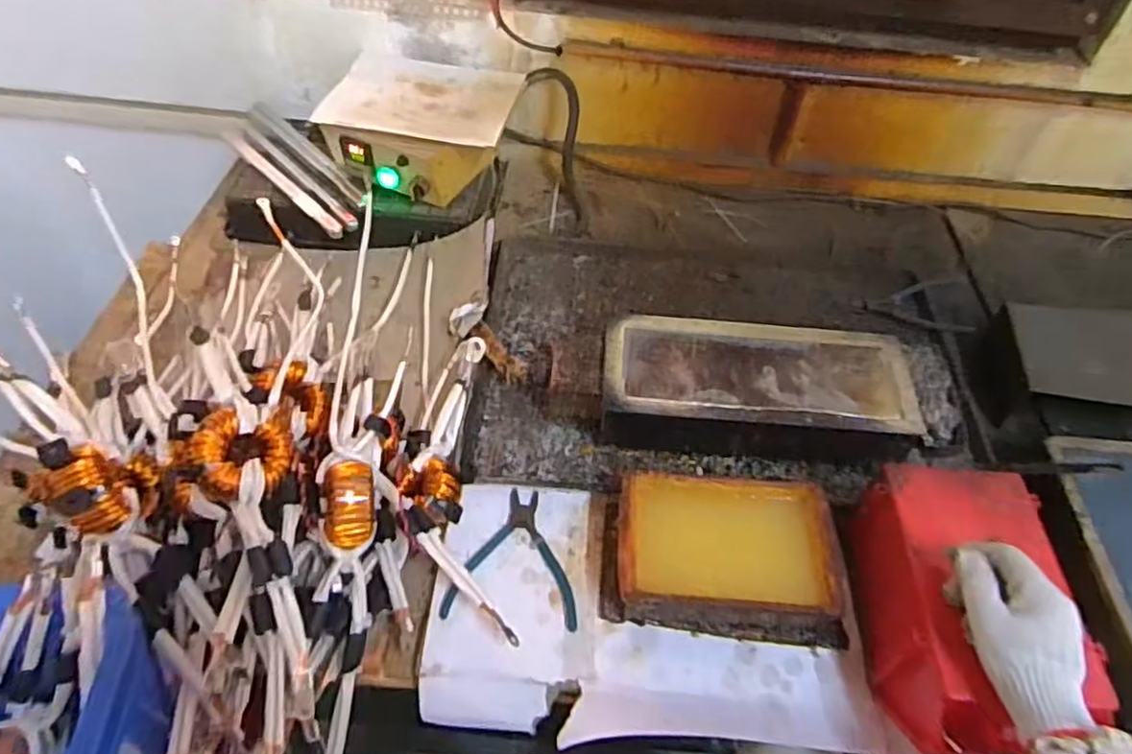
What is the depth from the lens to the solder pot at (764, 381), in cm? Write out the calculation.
Edge pixels: (601, 379), (919, 401)
Physical span parallel to the image plane ≈ 36.0 cm
Span in the image = sqrt((919 - 601)^2 + (401 - 379)^2) = 319 px
Focal length ≈ 680 px
Distance = focal length * physical span / span in the image = 680 * 36.0 / 319 = 76.7 cm
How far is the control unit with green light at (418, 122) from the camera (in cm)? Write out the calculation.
Edge pixels: (310, 116), (511, 116)
Physical span parallel to the image plane ≈ 29.0 cm
Span in the image = 511 - 310 = 201 px
Distance = focal length * physical span / span in the image = 680 * 29.0 / 201 = 98.1 cm
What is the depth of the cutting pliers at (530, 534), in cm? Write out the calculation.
Edge pixels: (535, 491), (440, 618)
Physical span parallel to the image plane ≈ 15.7 cm
Span in the image = sqrt((535 - 440)^2 + (618 - 491)^2) = 159 px
Distance = focal length * physical span / span in the image = 680 * 15.7 / 159 = 67.1 cm
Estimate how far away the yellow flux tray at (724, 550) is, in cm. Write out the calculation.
Edge pixels: (604, 550), (844, 568)
Physical span parallel to the image plane ≈ 23.3 cm
Span in the image = sqrt((844 - 604)^2 + (568 - 550)^2) = 241 px
Distance = focal length * physical span / span in the image = 680 * 23.3 / 241 = 65.7 cm
